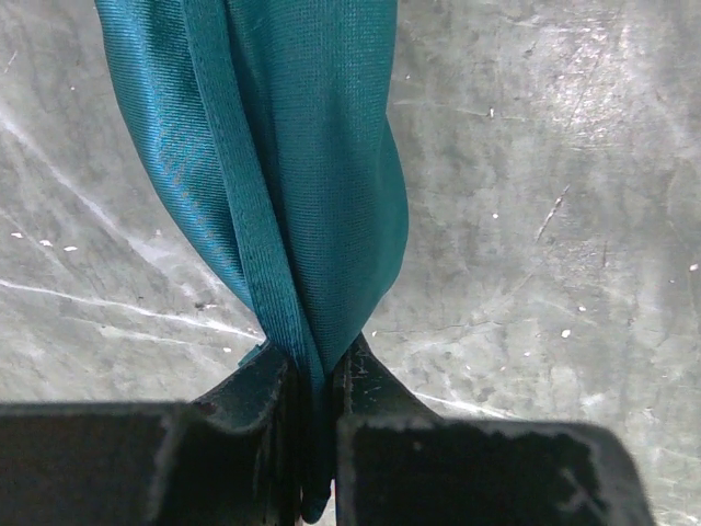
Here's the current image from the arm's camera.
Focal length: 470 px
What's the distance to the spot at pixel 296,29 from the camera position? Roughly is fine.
around 4 in
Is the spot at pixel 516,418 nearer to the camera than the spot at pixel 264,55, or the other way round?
the spot at pixel 264,55
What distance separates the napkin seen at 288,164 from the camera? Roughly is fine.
around 4 in
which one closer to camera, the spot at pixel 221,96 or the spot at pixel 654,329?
the spot at pixel 221,96
